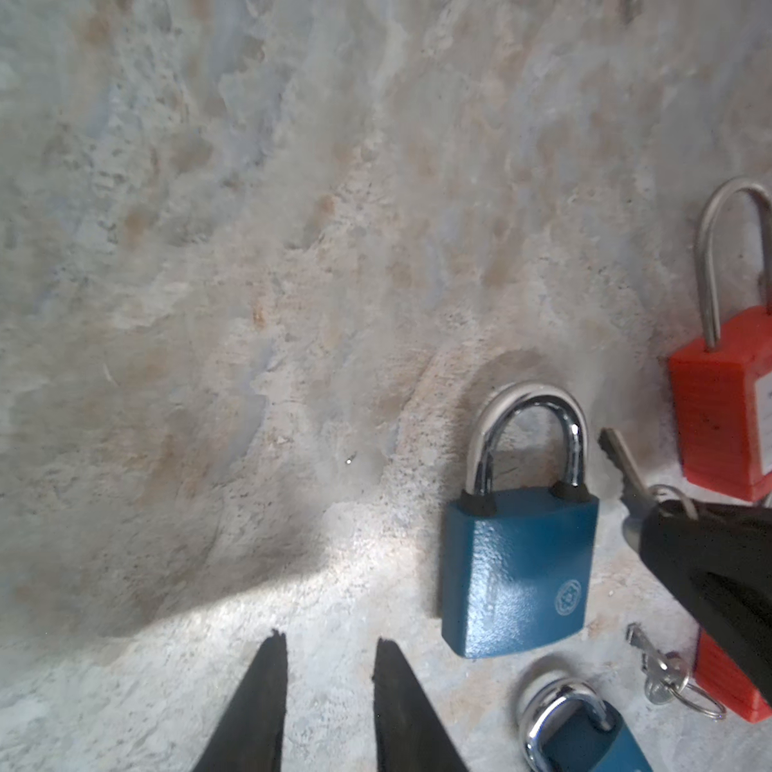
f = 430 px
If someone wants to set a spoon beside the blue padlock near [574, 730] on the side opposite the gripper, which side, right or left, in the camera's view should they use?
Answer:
right
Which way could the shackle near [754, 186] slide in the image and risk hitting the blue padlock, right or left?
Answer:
left
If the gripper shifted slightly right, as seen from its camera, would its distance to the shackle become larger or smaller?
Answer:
smaller
